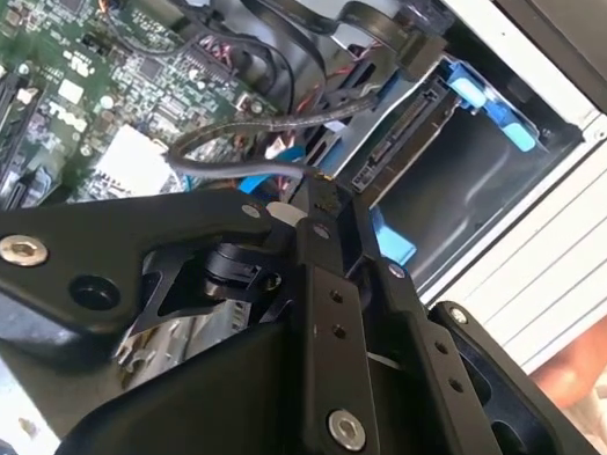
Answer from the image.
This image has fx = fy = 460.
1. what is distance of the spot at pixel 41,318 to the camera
63 millimeters
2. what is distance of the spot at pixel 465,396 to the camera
81 millimeters
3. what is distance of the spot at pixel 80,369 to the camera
69 millimeters
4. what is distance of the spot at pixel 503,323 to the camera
448 millimeters
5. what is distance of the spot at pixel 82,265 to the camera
72 millimeters
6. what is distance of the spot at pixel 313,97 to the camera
262 millimeters
